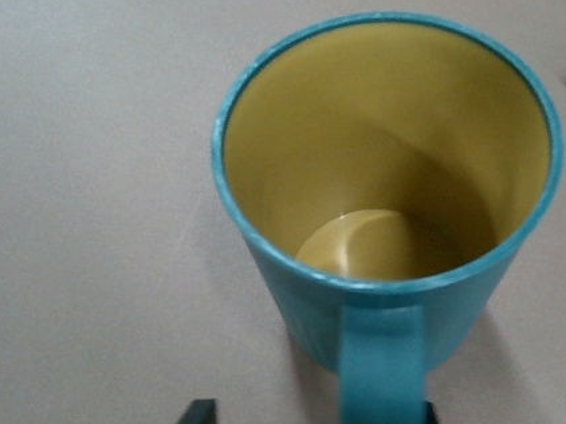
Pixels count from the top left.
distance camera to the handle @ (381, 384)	10 centimetres.
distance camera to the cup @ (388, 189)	20 centimetres.
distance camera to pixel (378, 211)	22 centimetres.
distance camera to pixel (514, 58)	13 centimetres.
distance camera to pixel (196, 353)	20 centimetres.
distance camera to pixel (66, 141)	27 centimetres.
